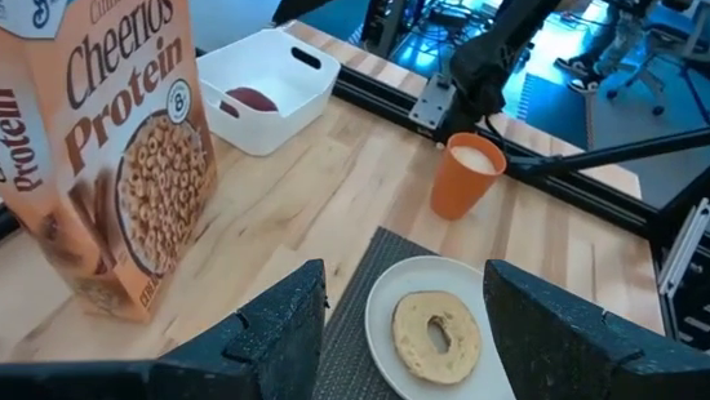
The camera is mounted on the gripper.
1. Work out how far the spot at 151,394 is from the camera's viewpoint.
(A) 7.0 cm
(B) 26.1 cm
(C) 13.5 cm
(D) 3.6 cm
D
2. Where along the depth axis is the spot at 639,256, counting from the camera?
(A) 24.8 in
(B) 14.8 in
A
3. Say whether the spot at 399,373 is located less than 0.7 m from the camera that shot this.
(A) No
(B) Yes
B
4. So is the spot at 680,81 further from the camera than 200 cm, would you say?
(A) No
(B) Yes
B
